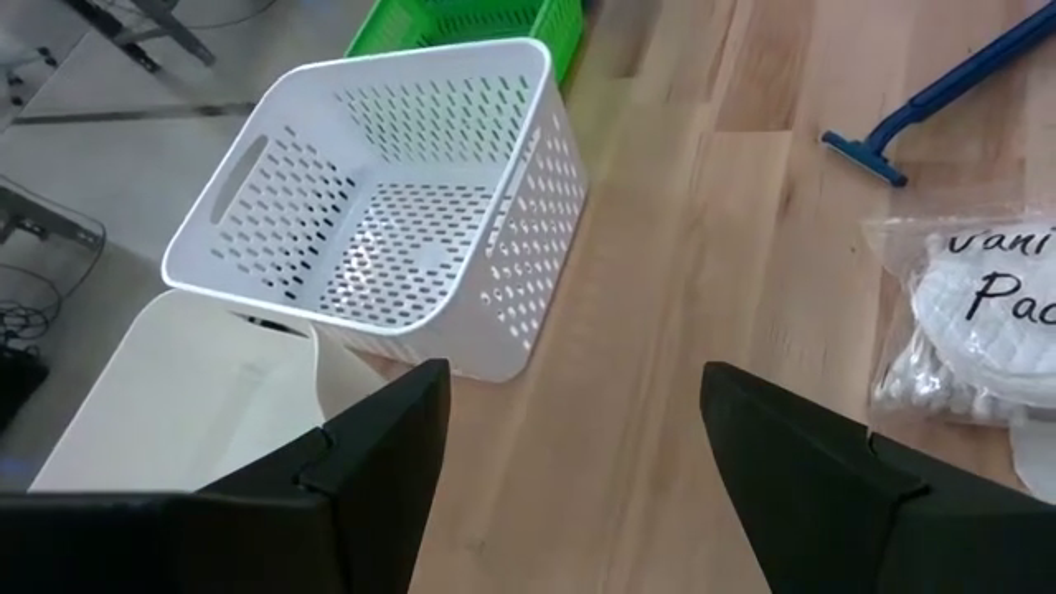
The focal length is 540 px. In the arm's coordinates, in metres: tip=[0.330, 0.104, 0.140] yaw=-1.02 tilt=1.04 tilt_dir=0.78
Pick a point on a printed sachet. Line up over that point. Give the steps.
Printed sachet: pixel (982, 322)
Spot straight below the gripper: (680, 534)
Offset right in the image ≈ 0.107 m
Offset up in the image ≈ 0.043 m
Image right, in the arm's axes = (cos(yaw), sin(yaw)) = (cos(-1.02), sin(-1.02)) = (0.523, -0.852)
Image up, in the arm's axes = (-sin(yaw), cos(yaw)) = (0.852, 0.523)
Move = offset right · image right + offset up · image up = 0.107 · (0.523, -0.852) + 0.043 · (0.852, 0.523) = (0.093, -0.069) m
Goal = tip + move = (0.330, 0.104) + (0.093, -0.069) = (0.423, 0.035) m
Length of the move = √(0.093² + (-0.069)²) = 0.116 m
Lined up before the move (within 0.02 m)? 0.116 ≥ 0.02, so no
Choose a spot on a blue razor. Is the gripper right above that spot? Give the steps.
Blue razor: pixel (941, 99)
Spot straight below the gripper: (680, 534)
Offset right in the image ≈ 0.144 m
Offset up in the image ≈ 0.156 m
Image right, in the arm's axes = (cos(yaw), sin(yaw)) = (cos(-1.02), sin(-1.02)) = (0.523, -0.852)
Image up, in the arm's axes = (-sin(yaw), cos(yaw)) = (0.852, 0.523)
Move = offset right · image right + offset up · image up = 0.144 · (0.523, -0.852) + 0.156 · (0.852, 0.523) = (0.208, -0.041) m
Goal = tip + move = (0.330, 0.104) + (0.208, -0.041) = (0.538, 0.063) m
Length of the move = √(0.208² + (-0.041)²) = 0.212 m
Lined up (within 0.02 m)? 0.212 ≥ 0.02, so no
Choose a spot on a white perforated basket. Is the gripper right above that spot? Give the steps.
White perforated basket: pixel (388, 197)
Spot straight below the gripper: (680, 534)
Offset right in the image ≈ -0.150 m
Offset up in the image ≈ 0.220 m
Image right, in the arm's axes = (cos(yaw), sin(yaw)) = (cos(-1.02), sin(-1.02)) = (0.523, -0.852)
Image up, in the arm's axes = (-sin(yaw), cos(yaw)) = (0.852, 0.523)
Move = offset right · image right + offset up · image up = -0.150 · (0.523, -0.852) + 0.220 · (0.852, 0.523) = (0.109, 0.243) m
Goal = tip + move = (0.330, 0.104) + (0.109, 0.243) = (0.439, 0.347) m
Length of the move = √(0.109² + 0.243²) = 0.266 m
Lined up (within 0.02 m)? 0.266 ≥ 0.02, so no
